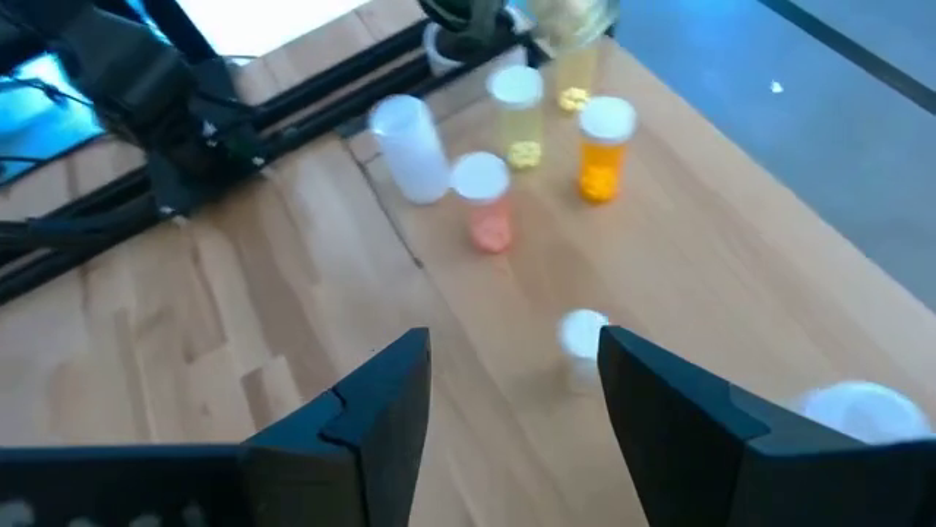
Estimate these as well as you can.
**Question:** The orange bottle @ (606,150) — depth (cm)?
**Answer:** Close to 23.2cm.

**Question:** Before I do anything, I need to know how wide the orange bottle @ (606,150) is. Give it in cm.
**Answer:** Approximately 2.2cm.

